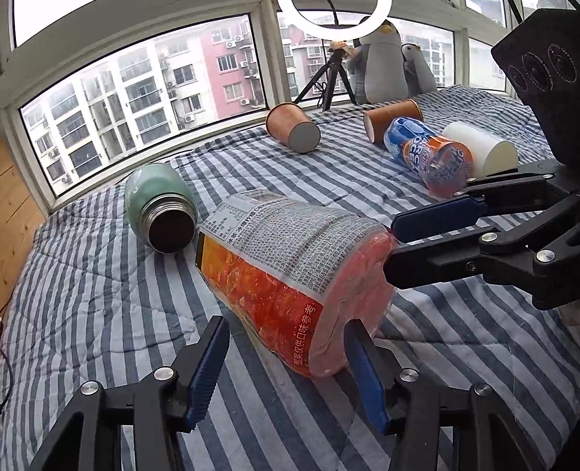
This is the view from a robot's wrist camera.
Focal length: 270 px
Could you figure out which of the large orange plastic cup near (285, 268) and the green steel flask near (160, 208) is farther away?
The green steel flask.
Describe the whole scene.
Several cups and containers, including a large orange one and a green flask, lie on a striped fabric surface beside windows. Black gripper fingers reach in from the front, and another black mechanical arm is at the right. Penguin plush toys, a tripod and a white light ring are at the back, with apartment buildings outside.
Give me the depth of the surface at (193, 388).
6.8 cm.
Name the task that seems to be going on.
Picking up or sorting cups
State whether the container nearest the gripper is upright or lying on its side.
It is lying on its side.
